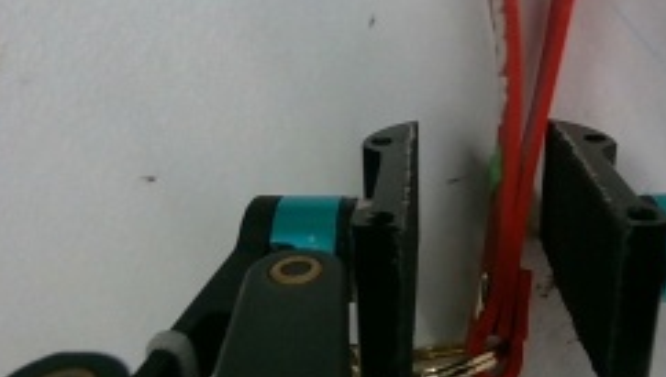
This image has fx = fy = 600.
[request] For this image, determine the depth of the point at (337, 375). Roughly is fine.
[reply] approx. 5 cm
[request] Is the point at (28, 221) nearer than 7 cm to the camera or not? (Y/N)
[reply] N
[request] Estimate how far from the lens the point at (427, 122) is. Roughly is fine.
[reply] approx. 11 cm
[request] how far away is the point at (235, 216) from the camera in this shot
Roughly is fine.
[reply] approx. 13 cm
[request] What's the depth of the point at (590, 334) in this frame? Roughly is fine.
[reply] approx. 7 cm
